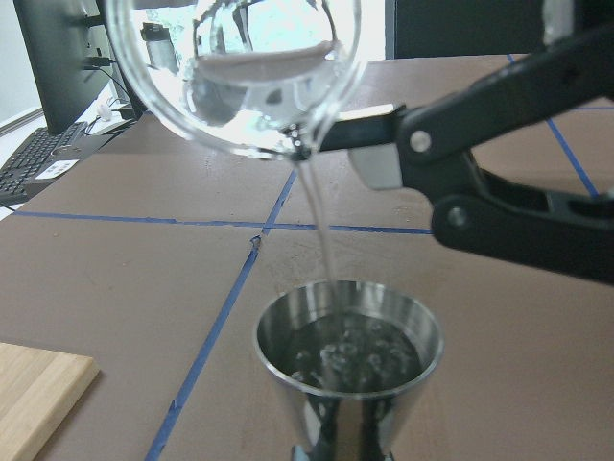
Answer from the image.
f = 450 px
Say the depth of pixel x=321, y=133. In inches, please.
4.4 in
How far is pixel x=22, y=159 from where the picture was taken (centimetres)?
105.5 cm
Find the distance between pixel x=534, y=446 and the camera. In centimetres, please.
30.5 cm
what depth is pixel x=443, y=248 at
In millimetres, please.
495 mm
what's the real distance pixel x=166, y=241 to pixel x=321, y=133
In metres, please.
0.485 m
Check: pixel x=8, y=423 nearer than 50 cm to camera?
Yes
